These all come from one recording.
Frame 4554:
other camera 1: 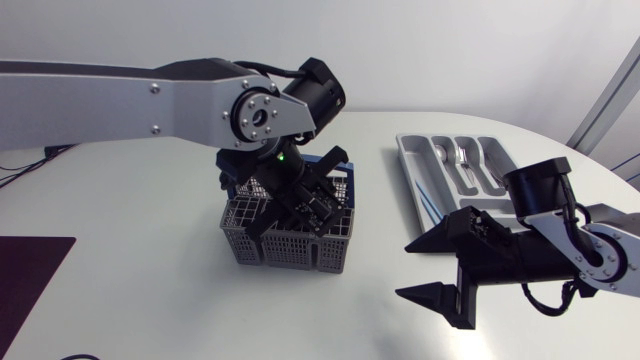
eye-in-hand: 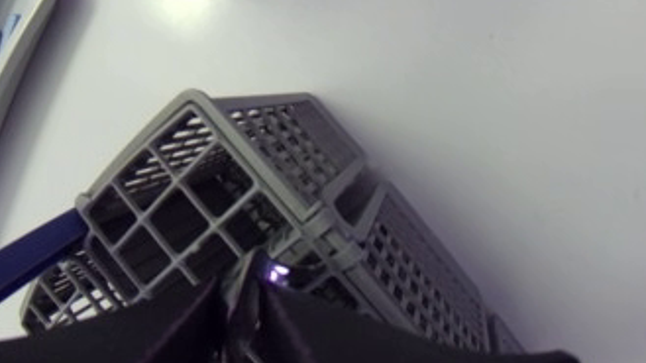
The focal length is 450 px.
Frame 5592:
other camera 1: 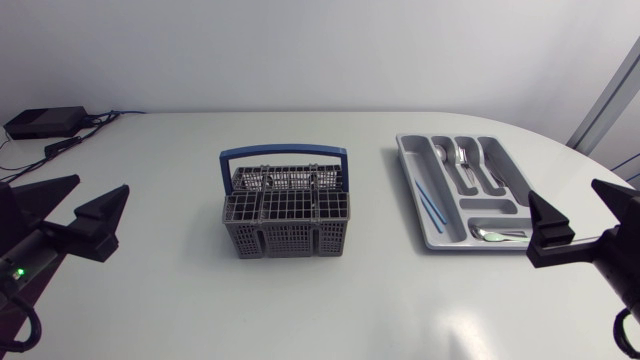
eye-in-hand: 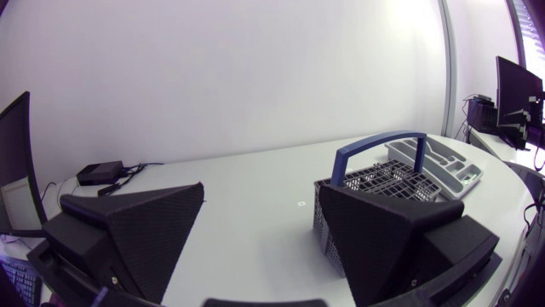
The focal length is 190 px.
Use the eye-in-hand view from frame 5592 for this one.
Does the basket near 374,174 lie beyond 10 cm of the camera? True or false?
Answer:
True.
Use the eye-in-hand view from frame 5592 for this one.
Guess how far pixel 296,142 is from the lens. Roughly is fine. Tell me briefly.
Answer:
Somewhere near 83 cm.
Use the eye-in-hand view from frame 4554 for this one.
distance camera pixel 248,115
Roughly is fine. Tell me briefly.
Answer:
15 cm from the camera.
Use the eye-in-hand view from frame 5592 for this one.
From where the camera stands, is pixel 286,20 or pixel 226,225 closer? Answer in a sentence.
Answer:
Pixel 226,225 is closest.
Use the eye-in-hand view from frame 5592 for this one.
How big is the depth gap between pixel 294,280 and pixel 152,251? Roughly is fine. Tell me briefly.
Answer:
Close to 20 cm.
